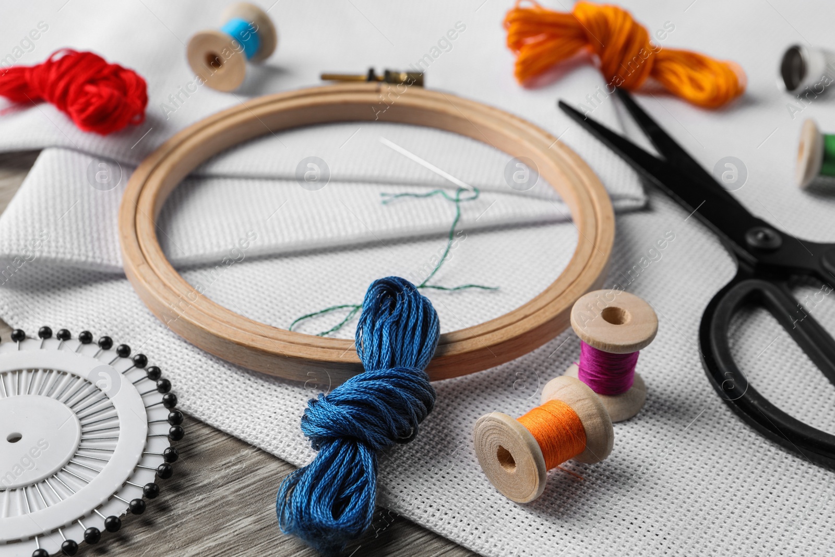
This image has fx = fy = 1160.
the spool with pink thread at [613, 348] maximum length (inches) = 1.4
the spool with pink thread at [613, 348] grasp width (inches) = 0.8
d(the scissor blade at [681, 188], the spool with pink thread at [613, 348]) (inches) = 3.7
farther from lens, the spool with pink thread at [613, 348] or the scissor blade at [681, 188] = scissor blade
